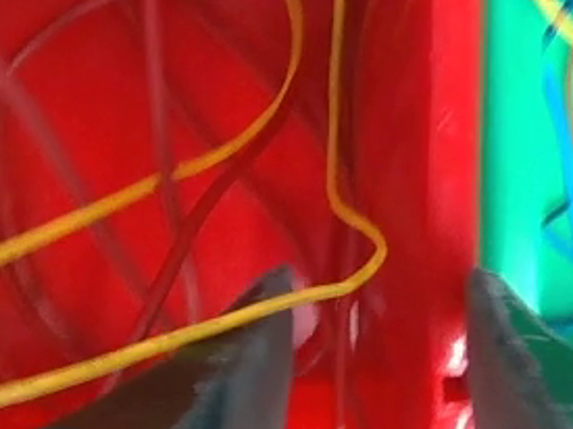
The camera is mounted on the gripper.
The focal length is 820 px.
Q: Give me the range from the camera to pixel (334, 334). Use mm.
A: 221 mm
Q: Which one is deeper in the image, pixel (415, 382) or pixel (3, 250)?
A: pixel (3, 250)
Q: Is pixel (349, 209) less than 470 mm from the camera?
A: yes
